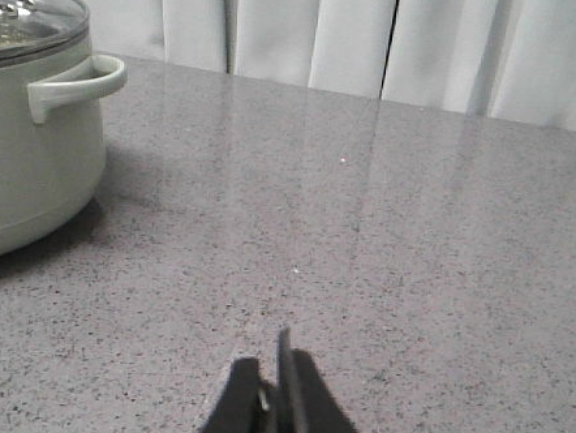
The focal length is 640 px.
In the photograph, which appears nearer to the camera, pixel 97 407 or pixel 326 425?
pixel 326 425

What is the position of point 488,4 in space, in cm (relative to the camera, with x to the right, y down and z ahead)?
(21.3, -22.6, 70.5)

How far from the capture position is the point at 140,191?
52.3 centimetres

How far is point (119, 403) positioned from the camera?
1.054ft

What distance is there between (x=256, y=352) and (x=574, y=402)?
175 millimetres

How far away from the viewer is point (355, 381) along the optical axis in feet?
1.155

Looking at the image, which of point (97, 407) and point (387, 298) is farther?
point (387, 298)

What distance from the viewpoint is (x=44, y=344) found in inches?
13.88

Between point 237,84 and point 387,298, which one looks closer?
point 387,298

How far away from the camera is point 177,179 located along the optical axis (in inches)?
21.62

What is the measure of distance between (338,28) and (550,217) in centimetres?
34.4

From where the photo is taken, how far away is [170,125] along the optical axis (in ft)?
2.150

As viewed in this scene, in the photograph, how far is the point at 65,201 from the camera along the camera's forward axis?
42.0 cm

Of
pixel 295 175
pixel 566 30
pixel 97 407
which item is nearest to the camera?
pixel 97 407

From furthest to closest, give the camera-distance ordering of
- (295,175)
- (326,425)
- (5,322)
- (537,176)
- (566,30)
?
(566,30) > (537,176) > (295,175) > (5,322) > (326,425)

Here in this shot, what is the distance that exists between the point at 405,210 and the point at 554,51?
1.010 ft

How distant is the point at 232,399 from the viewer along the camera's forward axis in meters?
0.094

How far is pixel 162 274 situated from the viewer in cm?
42.3

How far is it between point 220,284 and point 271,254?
0.053 m

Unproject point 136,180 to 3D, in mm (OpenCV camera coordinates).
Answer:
(-129, -30, 539)

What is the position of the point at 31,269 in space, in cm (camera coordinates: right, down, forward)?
(-16.7, 3.4, 41.2)

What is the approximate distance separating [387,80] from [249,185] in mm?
305

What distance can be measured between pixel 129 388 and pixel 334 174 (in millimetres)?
312
